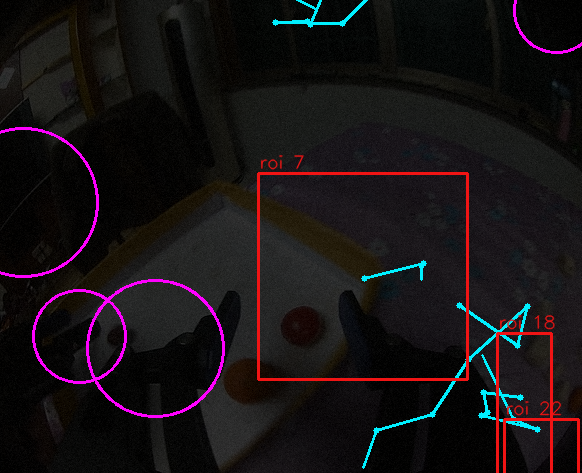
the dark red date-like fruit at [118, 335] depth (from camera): 15.7 cm
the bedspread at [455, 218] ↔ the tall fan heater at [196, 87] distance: 173.9 cm
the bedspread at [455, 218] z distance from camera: 24.1 cm
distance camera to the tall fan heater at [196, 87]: 126.2 cm
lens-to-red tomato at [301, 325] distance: 15.1 cm
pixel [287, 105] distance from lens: 135.6 cm
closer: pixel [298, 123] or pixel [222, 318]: Pixel [222, 318]
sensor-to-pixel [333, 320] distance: 17.5 cm
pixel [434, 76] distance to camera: 75.6 cm
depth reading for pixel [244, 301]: 19.5 cm
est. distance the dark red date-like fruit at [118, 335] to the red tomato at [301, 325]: 17.9 cm
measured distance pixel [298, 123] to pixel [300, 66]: 43.8 cm
